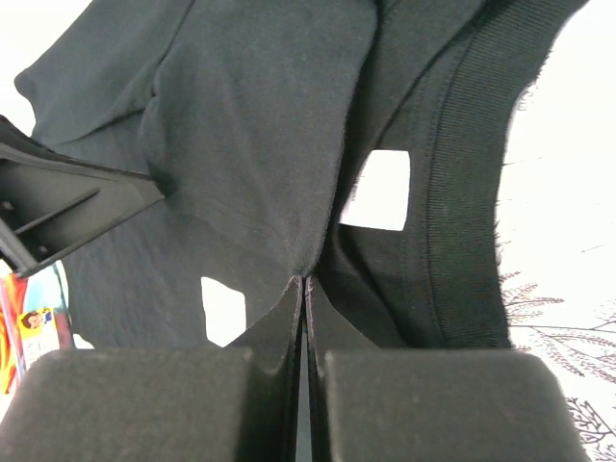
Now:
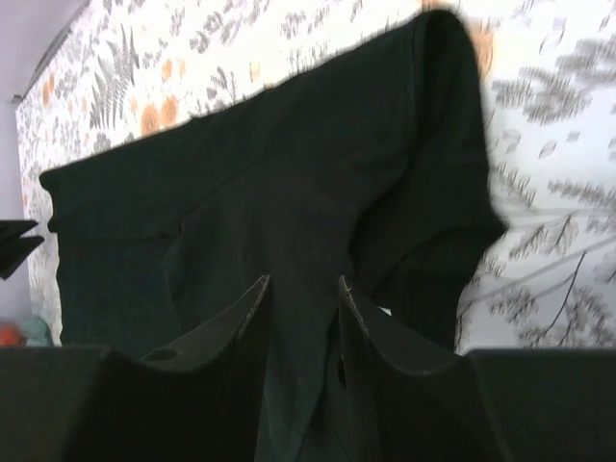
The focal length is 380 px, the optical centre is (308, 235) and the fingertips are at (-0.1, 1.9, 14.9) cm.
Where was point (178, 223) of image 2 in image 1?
[150, 82]
